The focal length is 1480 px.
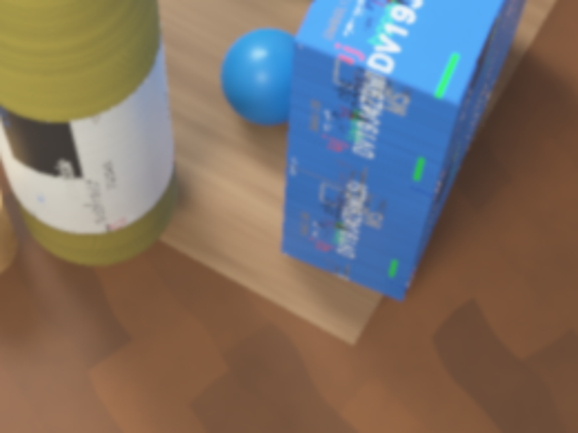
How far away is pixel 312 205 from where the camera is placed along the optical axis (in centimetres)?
64.0

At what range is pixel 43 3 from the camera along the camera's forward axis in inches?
19.99

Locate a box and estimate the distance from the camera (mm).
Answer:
[423, 12], 526 mm

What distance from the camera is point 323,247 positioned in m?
0.677

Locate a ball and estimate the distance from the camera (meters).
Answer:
(258, 76), 0.693 meters

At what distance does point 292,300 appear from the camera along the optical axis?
696mm

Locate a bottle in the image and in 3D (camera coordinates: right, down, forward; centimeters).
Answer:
[61, 27], at (-7.9, -6.5, 51.6)
